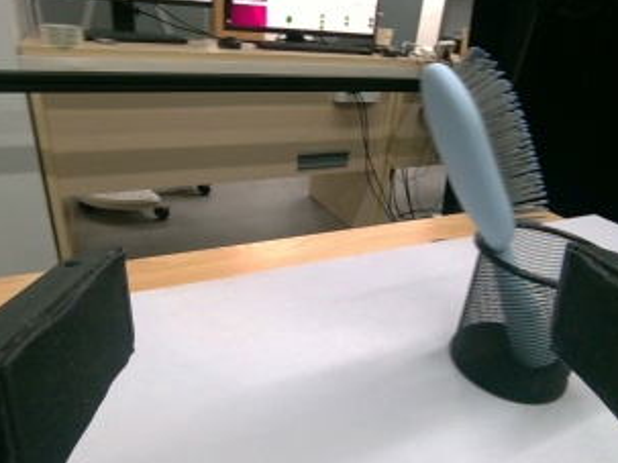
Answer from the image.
In camera coordinates, the point at x=62, y=304 has a depth of three inches.
Of the point at x=406, y=245 and the point at x=243, y=443, the one with the larger depth is the point at x=406, y=245.
The camera is separated from the point at x=300, y=413 by eleven inches.
